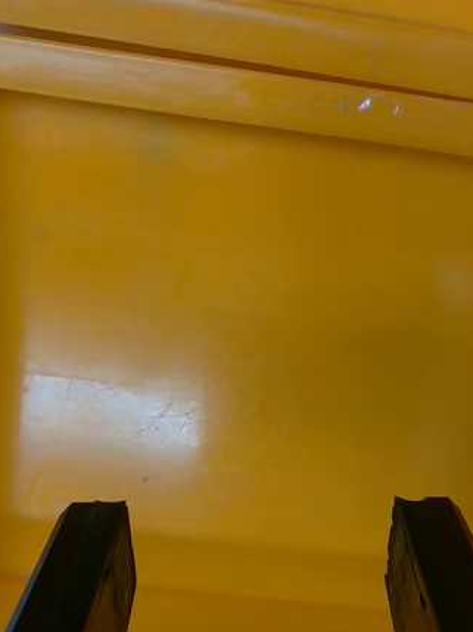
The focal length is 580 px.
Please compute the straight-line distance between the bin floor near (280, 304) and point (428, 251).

6.8 cm

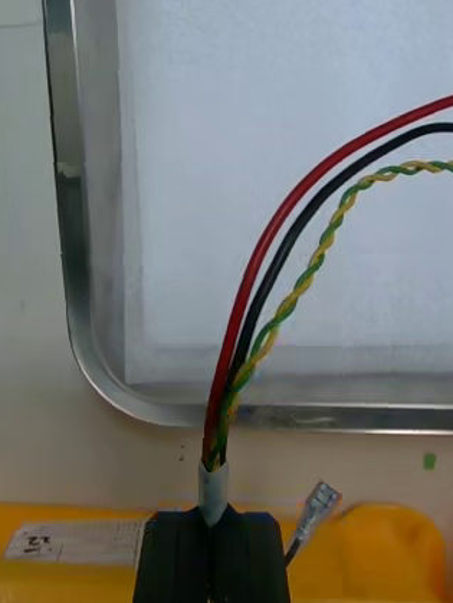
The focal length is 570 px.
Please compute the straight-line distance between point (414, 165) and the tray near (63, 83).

13.5 cm

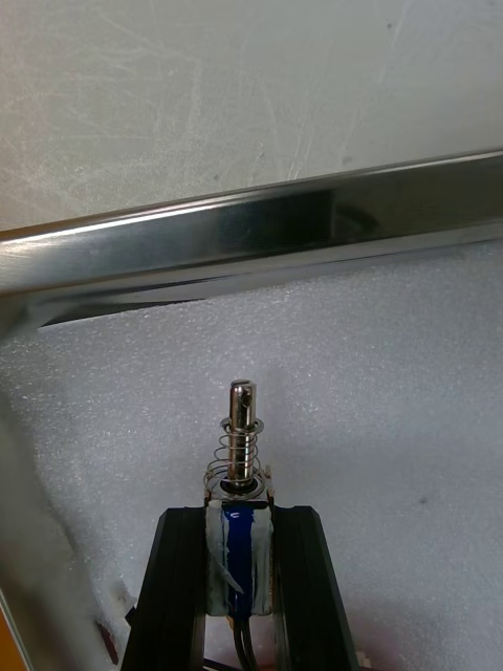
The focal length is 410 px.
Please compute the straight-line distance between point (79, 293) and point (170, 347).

3.1 cm

